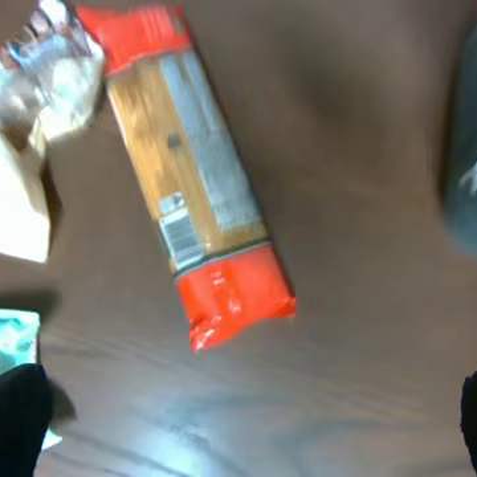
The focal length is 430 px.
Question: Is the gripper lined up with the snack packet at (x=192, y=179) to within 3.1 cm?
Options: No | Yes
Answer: No

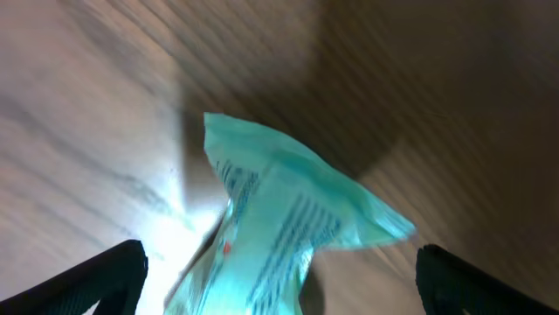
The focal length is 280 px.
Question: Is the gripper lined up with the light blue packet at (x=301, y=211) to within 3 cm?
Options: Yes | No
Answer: Yes

